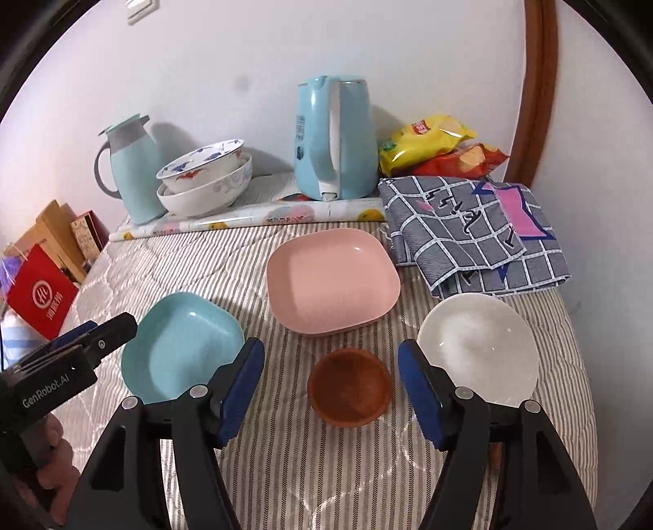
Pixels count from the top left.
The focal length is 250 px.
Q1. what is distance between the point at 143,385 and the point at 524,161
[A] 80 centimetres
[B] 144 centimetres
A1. A

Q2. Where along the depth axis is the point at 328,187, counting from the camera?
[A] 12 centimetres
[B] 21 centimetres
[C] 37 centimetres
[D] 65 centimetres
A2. C

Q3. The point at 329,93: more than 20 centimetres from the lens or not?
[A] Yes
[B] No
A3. A

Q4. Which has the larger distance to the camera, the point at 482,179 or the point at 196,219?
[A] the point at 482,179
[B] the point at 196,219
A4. B

